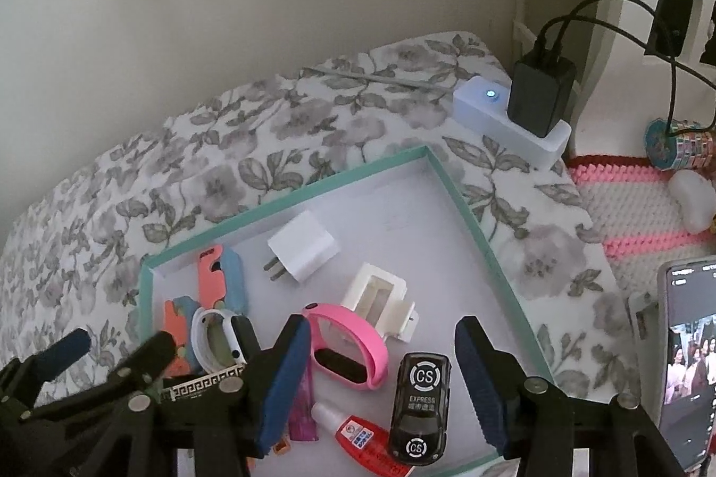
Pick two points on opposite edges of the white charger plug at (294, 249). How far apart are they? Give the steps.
True size ≈ 4.1 cm
Edge pixels: (279, 231), (313, 272)
Size in the image = √((313 − 279)² + (272 − 231)²) = 53 px
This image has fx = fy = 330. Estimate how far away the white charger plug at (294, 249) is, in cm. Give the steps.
Distance = focal length × true size / size in the image = 330 × 4.1 / 53 = 25.5 cm
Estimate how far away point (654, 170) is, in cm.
25.6
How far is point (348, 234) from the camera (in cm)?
26.4
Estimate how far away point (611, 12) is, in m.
0.15
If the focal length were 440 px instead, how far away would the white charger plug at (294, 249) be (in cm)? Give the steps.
Distance = focal length × true size / size in the image = 440 × 4.1 / 53 = 34.0 cm
